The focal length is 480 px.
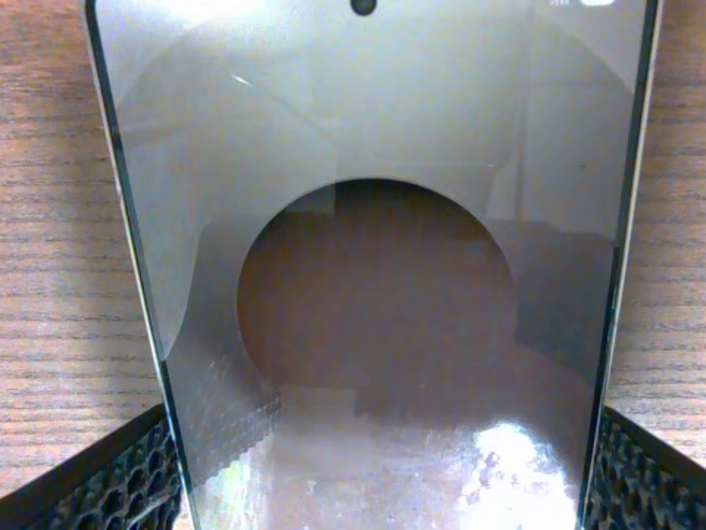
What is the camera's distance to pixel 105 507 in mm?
75

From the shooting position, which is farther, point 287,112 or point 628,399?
point 628,399

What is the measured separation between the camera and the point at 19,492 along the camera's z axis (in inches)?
2.54

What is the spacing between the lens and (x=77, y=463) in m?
0.072

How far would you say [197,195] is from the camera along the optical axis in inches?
2.96

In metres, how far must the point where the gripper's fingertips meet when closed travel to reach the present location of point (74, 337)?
0.063

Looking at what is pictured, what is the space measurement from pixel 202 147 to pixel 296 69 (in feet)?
0.060

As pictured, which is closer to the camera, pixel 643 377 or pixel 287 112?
pixel 287 112

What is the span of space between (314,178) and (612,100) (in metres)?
0.045

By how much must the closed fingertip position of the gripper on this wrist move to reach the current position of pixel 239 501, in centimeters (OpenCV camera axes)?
(-2.8, 1.3, 0.1)

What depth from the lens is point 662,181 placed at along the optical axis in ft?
0.257

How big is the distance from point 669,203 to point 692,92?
18 mm

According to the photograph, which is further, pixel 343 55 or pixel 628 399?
pixel 628 399

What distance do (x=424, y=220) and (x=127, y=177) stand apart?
4.6 cm

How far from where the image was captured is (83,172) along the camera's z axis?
0.086m

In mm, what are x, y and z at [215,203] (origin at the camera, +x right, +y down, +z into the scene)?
(-21, -9, 76)

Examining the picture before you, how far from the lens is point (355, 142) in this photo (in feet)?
0.231

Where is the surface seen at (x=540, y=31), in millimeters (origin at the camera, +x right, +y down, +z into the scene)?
(25, -32, 63)

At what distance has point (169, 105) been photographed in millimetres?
71

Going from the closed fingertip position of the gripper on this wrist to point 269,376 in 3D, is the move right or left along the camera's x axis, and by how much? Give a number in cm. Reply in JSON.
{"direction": "left", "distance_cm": 2.0}

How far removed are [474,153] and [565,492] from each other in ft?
0.222

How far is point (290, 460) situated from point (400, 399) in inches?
0.99

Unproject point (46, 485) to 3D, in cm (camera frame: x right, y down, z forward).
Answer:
(-4.1, 2.9, 6.6)

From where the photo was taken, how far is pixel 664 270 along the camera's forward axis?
0.273ft
